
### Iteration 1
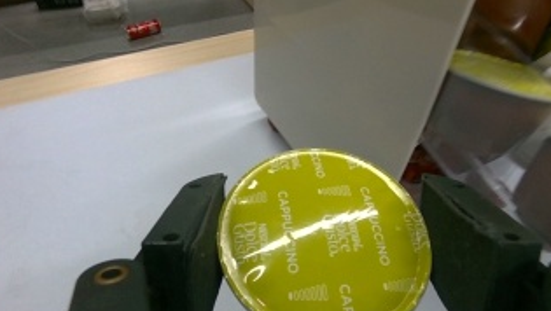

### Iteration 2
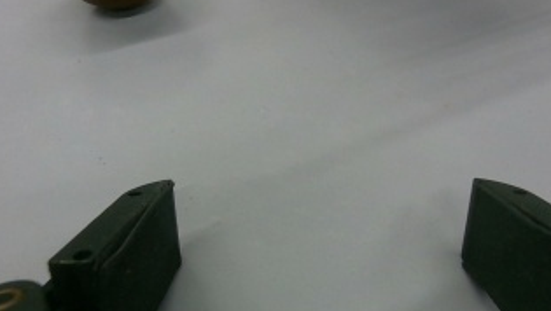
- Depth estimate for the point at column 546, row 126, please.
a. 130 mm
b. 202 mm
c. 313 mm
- a
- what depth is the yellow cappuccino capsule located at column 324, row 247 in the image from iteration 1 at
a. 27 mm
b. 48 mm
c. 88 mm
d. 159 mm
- c
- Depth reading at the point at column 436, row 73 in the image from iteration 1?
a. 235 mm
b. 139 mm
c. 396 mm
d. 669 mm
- b
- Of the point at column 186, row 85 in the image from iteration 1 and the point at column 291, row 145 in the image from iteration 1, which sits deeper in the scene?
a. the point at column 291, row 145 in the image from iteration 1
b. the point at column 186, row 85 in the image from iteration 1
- b
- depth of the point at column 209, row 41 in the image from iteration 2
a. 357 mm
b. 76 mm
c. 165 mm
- c
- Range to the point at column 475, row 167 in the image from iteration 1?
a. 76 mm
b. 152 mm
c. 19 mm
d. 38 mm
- b
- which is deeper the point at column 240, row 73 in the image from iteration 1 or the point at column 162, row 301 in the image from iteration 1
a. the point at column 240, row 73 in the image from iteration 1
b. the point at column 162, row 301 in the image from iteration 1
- a
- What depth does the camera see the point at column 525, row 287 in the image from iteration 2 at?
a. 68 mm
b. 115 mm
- a
